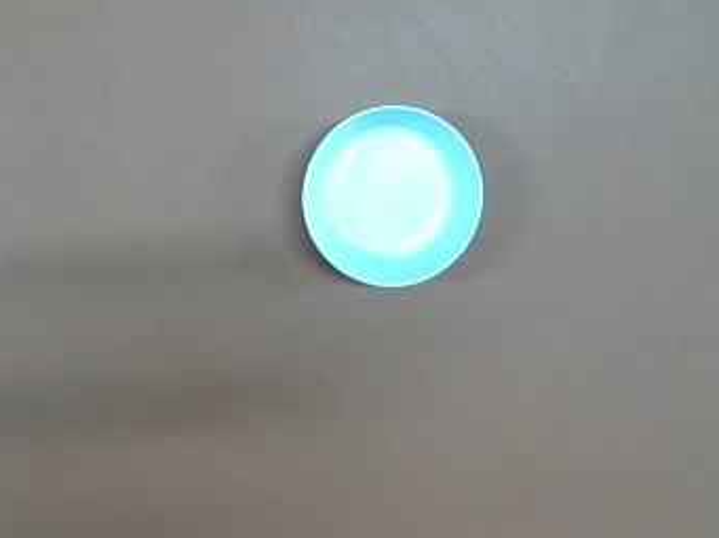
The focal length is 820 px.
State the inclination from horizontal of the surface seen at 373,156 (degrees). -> 5°
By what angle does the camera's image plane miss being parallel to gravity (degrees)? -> 80°
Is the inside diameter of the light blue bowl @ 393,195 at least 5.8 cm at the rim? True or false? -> true
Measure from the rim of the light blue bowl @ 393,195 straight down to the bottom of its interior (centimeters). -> 1.8 cm
